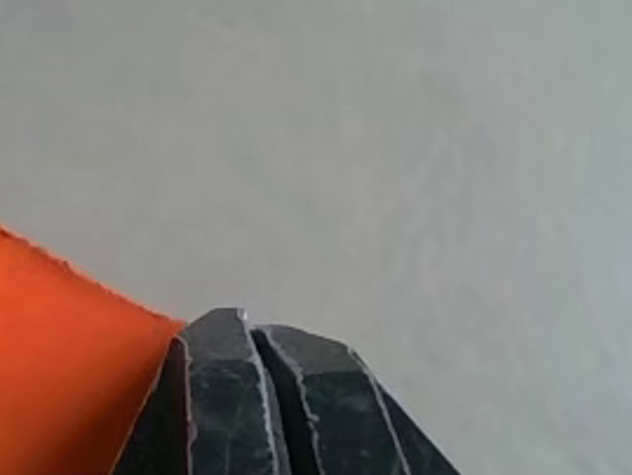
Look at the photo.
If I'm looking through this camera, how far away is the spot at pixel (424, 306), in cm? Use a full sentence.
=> From the viewpoint of this photo, the spot at pixel (424, 306) is 11.3 centimetres away.
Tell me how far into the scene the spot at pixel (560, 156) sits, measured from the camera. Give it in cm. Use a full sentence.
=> From the viewpoint of this photo, the spot at pixel (560, 156) is 13.1 centimetres away.
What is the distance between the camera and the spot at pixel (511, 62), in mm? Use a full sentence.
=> From the lens, the spot at pixel (511, 62) is about 140 millimetres away.
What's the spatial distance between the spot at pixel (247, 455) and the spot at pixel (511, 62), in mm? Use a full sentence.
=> The spot at pixel (247, 455) and the spot at pixel (511, 62) sit about 89 millimetres from each other.
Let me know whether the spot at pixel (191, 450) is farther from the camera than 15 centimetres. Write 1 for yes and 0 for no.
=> 0
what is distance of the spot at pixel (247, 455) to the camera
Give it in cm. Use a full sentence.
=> The range from the camera to the spot at pixel (247, 455) is 6.8 centimetres.
